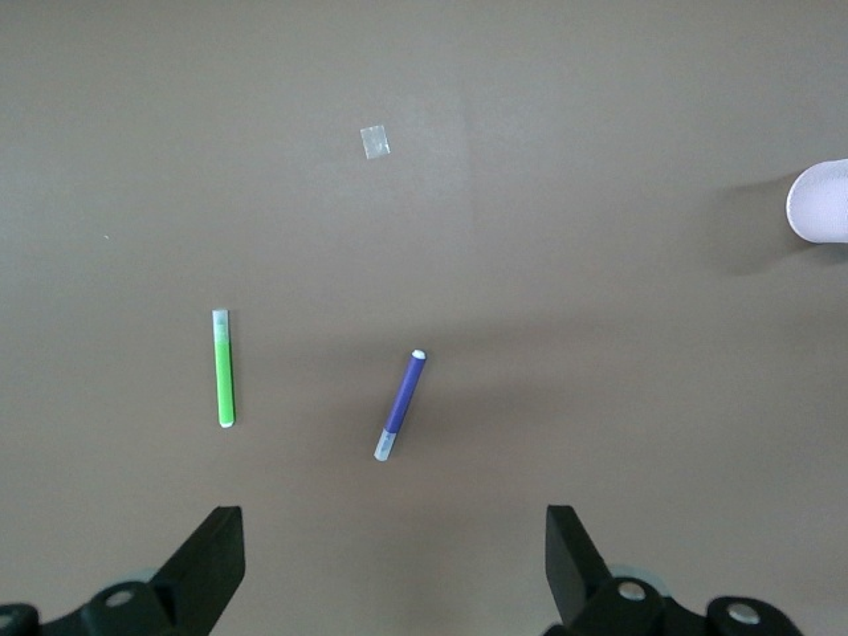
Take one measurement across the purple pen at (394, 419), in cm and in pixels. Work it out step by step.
True span ≈ 13.8 cm
Edges: (380, 460), (421, 350)
Span in the image = √((421 - 380)² + (460 - 350)²) = 117 px
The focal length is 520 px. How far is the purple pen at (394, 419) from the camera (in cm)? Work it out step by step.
Distance from the camera = focal length · true span / span in the image = 520 · 13.8 / 117 = 61.3 cm
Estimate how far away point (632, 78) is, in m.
0.507
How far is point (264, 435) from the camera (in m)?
0.586
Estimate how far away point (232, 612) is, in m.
0.631
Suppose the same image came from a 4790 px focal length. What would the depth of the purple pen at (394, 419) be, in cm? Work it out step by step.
Distance from the camera = focal length · true span / span in the image = 4790 · 13.8 / 117 = 565.0 cm
